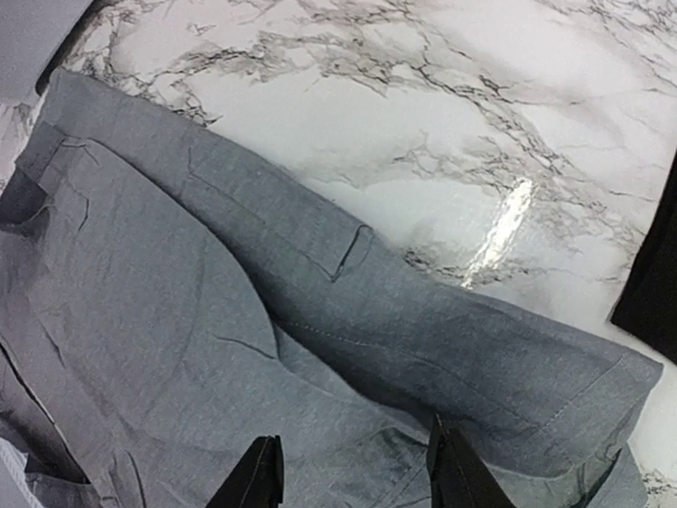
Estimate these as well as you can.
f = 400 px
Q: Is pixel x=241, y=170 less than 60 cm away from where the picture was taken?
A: yes
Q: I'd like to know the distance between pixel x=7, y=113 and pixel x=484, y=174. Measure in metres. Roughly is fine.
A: 0.65
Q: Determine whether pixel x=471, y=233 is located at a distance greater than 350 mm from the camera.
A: no
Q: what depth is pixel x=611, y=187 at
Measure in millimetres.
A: 173
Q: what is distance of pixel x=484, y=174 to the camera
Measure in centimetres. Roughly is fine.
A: 20
